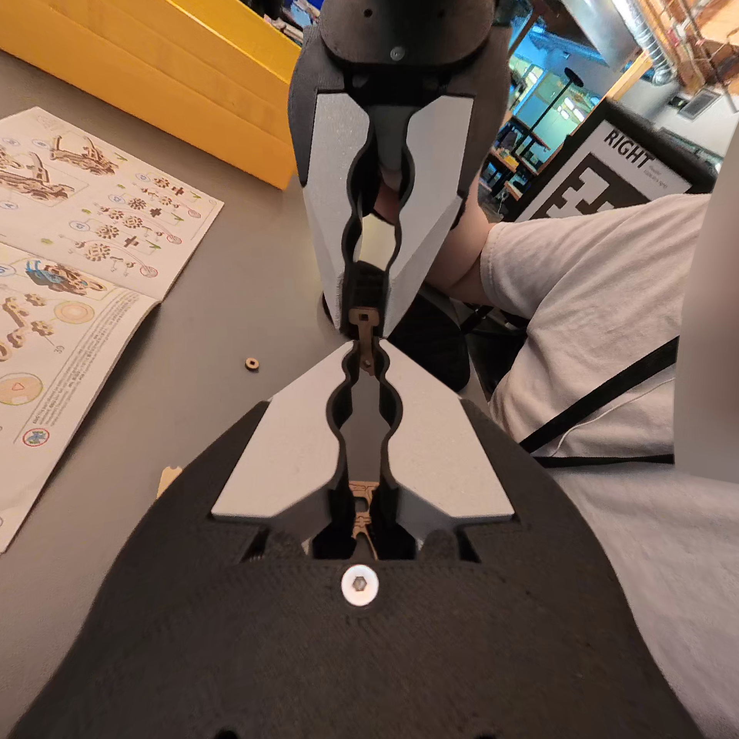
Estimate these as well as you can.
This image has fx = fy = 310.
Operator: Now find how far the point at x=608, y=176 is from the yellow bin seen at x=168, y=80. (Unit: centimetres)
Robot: 69.7cm
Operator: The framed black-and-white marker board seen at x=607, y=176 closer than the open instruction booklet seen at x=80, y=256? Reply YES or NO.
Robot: NO
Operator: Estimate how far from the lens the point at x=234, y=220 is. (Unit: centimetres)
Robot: 30.1cm
